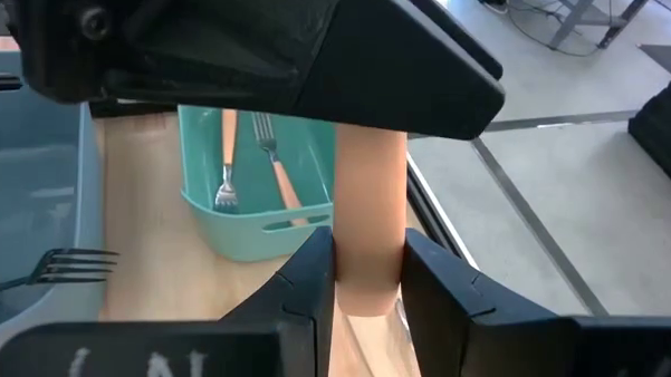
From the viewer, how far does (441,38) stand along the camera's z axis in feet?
0.20

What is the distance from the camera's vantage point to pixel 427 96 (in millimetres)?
65

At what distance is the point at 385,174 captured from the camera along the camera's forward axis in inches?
3.29

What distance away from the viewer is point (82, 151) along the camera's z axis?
29.6 cm

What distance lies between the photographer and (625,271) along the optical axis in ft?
5.16

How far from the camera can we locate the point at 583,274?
4.976 ft

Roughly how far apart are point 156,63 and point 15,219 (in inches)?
16.43

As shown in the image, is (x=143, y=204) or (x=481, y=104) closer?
(x=481, y=104)

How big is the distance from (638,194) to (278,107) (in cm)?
245.8

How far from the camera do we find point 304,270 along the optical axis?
0.08m

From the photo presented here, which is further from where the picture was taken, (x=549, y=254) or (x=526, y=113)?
(x=526, y=113)

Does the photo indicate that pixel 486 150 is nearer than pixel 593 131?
Yes

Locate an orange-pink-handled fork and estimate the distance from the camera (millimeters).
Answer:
[368, 210], 87 millimeters

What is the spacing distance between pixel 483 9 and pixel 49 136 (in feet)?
11.30

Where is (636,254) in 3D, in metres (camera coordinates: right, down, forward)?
(1.389, 0.306, 1.644)

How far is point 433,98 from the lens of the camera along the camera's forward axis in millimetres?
66

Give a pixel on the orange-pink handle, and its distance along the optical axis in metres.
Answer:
(368, 264), 0.094 metres

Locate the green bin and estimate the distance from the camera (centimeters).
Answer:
(264,228), 31.3 centimeters

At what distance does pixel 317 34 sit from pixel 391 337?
358 mm

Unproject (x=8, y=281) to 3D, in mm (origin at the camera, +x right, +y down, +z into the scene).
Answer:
(-292, 83, 327)
